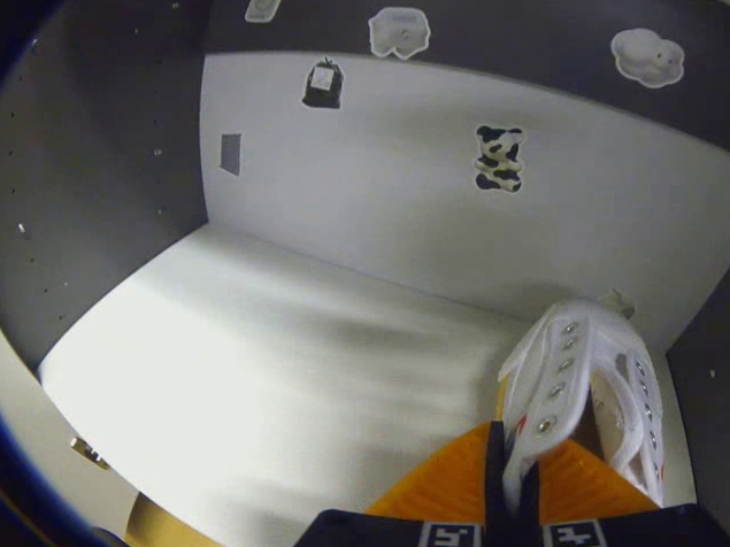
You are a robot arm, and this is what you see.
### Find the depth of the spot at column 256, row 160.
Looks like 32.4 centimetres.

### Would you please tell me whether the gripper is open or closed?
Closed on part of the shoe

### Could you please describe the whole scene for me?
A gripper with orange fingers is holding a white shoe with metal eyelets inside a mostly empty shelf or cabinet compartment. The compartment has a white base and back, with dark grey panels around it. Several stickers, including a panda and a cloud, decorate the back and the dark panel above it.

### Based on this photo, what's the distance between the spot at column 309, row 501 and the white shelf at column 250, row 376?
Looks like 10.4 centimetres.

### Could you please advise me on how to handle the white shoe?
Grip it gently but firmly by the edge of its upper, and keep it steady so that it doesn't slip or twist.

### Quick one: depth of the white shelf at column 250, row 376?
24.4 centimetres, roughly.

